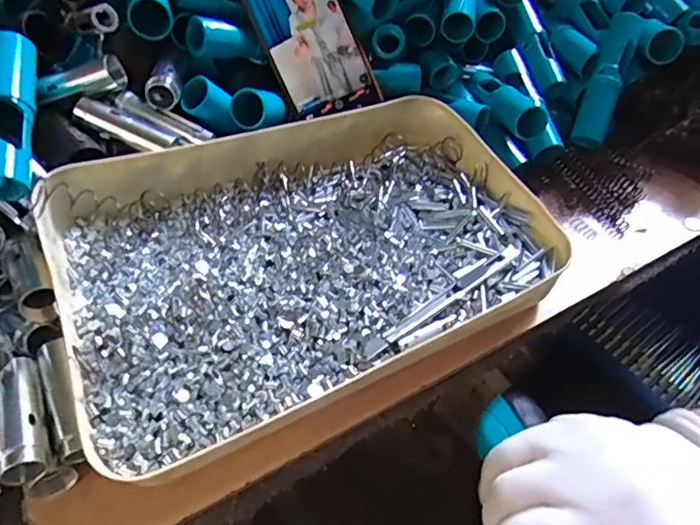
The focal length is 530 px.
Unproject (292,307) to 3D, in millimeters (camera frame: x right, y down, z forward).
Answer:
(-36, 28, 330)

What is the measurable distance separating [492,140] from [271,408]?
12.71 inches

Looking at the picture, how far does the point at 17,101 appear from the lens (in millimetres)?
355

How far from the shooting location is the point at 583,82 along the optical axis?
1.573 ft

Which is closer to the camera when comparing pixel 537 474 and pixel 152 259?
pixel 537 474

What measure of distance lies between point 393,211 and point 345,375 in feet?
0.515

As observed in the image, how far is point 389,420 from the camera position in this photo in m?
0.348

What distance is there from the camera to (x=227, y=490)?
11.91 inches

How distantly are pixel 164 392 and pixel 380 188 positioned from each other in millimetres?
236

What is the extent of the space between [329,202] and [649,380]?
1.497ft

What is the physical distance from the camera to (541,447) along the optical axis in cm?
23.1

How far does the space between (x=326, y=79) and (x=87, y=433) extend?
31.2 centimetres

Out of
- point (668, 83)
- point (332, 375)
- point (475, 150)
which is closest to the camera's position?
point (332, 375)

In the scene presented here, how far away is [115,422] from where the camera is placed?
28.4cm

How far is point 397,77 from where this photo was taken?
18.37 inches

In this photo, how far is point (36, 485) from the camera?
298 mm

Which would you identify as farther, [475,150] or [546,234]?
[475,150]

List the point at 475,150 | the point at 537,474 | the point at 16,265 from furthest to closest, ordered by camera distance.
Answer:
the point at 475,150 > the point at 16,265 > the point at 537,474

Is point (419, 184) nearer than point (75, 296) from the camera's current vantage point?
No

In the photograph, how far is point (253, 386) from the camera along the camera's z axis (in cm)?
29.6

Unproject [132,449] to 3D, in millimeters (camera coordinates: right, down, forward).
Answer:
(-112, 96, 278)

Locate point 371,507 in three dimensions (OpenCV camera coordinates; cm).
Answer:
(3.5, 39.9, 85.8)

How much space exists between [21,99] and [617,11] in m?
0.496
